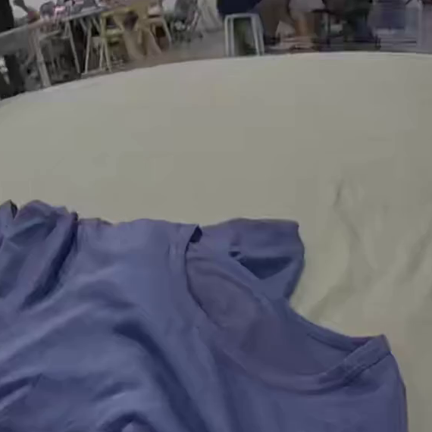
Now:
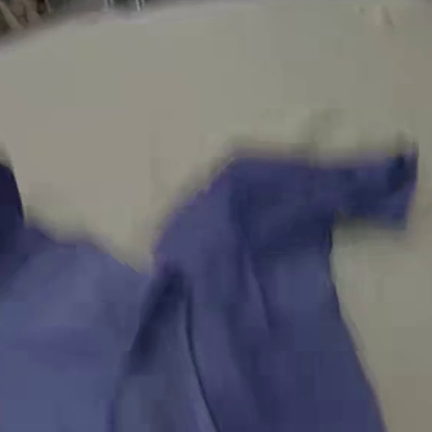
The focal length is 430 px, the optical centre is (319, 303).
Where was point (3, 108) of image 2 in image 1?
[175, 136]
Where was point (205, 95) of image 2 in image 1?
[390, 161]
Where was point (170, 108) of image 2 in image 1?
[359, 168]
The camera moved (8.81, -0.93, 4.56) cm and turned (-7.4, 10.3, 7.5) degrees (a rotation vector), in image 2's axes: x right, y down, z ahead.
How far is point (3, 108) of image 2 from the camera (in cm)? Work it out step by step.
Same point in image 1: (175, 136)
Lens distortion: too large to triangulate
Estimated depth ≈ 42.9 cm
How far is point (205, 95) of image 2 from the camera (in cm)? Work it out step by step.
Same point in image 1: (390, 161)
Lens distortion: too large to triangulate
Estimated depth ≈ 39.4 cm
